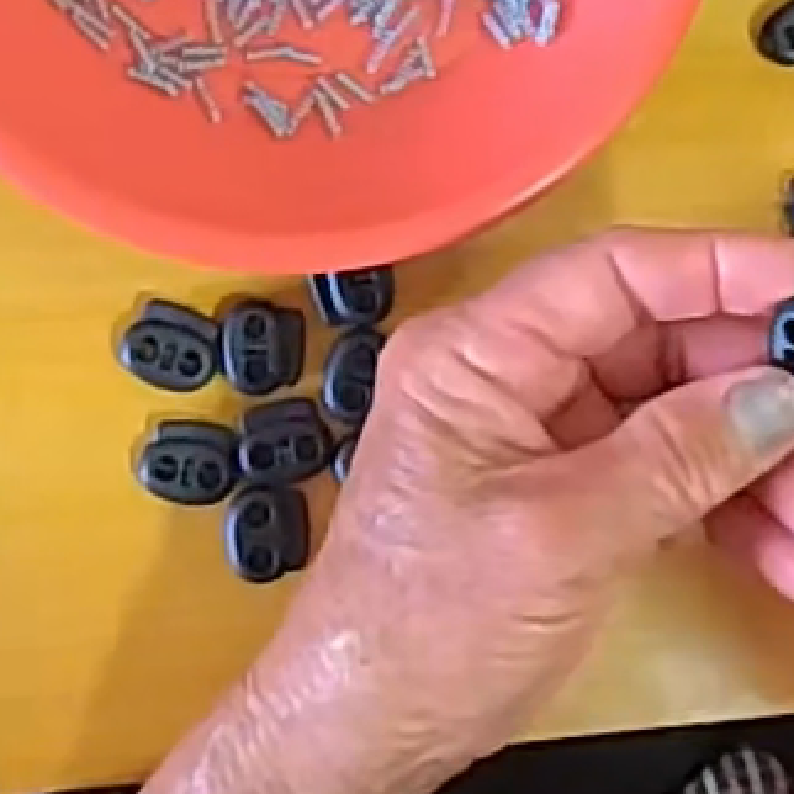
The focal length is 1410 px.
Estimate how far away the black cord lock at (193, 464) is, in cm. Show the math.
Edge pixels: (134, 466), (240, 466)
Real size ≈ 2.5 cm
Size in pixels = 240 - 134 = 106 px
Depth = focal length * real size / size in pixels = 1410 * 2.5 / 106 = 33.3 cm
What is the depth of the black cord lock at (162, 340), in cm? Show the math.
Edge pixels: (117, 345), (220, 345)
Real size ≈ 2.4 cm
Size in pixels = 220 - 117 = 103 px
Depth = focal length * real size / size in pixels = 1410 * 2.4 / 103 = 32.9 cm
